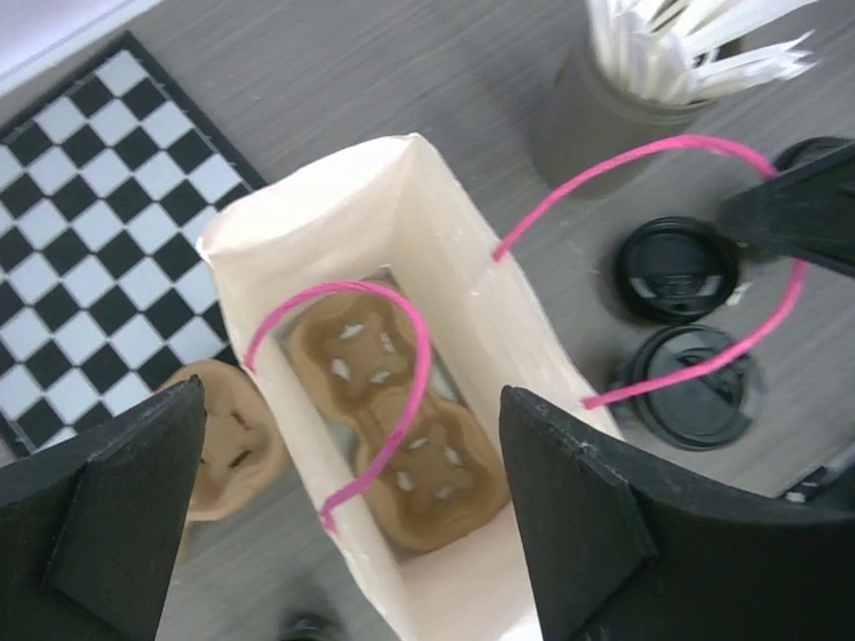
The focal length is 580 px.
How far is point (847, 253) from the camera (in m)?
0.177
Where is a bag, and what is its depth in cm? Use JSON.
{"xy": [370, 212], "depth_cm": 32.5}
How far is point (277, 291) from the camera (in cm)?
36.9
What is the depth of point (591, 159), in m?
0.465
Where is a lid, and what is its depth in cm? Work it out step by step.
Position in the image: (677, 261)
Edges: (616, 270), (739, 270)
Size in pixels = 739 - 616 = 123 px
True size ≈ 9.9 cm
Distance = focal length × true size / size in pixels = 580 × 9.9 / 123 = 46.7 cm
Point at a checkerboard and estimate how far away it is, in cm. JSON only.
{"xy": [36, 257], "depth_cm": 51.3}
